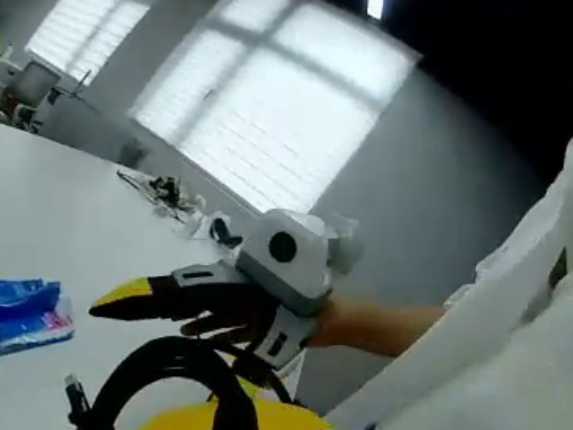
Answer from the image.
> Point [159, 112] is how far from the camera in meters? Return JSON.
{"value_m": 2.48}
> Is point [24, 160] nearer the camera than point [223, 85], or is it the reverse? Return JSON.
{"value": "point [24, 160]"}
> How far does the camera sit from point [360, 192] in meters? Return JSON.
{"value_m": 2.23}
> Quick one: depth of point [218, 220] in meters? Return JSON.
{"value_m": 1.50}
